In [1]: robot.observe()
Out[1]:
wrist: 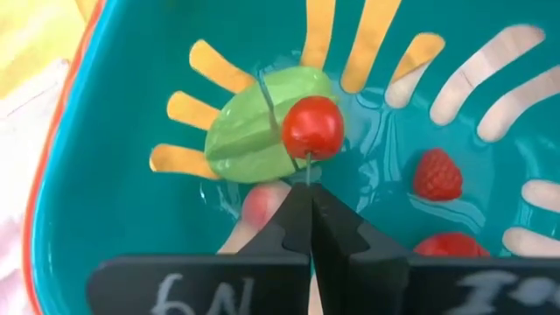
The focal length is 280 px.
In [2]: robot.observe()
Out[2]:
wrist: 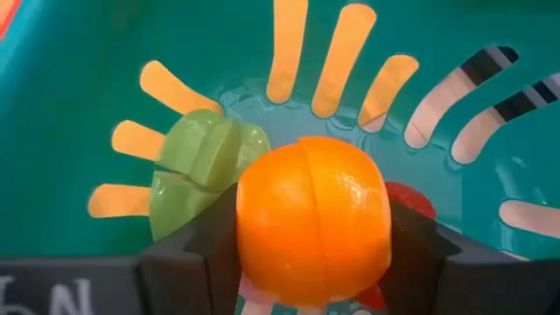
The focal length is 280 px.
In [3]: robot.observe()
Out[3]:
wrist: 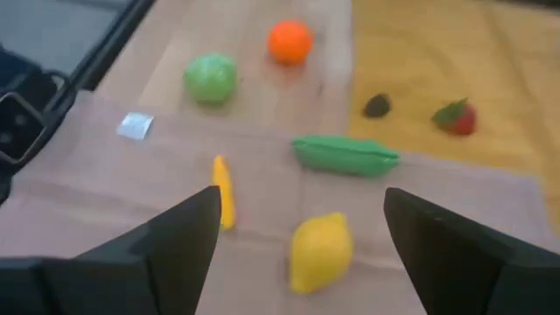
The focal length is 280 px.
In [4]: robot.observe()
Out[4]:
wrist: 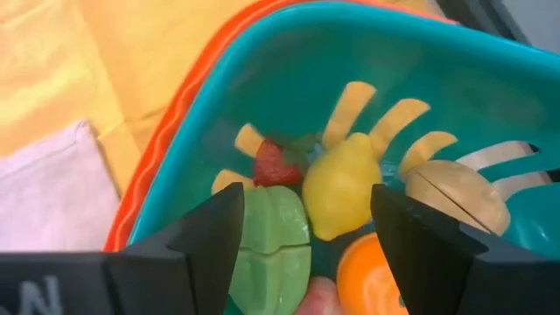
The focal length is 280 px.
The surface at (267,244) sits 142mm from the camera.
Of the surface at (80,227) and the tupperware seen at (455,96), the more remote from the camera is the surface at (80,227).
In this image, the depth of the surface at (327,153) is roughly 158mm.
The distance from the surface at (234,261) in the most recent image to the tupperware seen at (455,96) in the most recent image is 113mm.
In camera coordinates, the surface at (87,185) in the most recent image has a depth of 191mm.
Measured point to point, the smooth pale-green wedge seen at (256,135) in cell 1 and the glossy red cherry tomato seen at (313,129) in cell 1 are 38mm apart.
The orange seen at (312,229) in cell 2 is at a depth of 73mm.
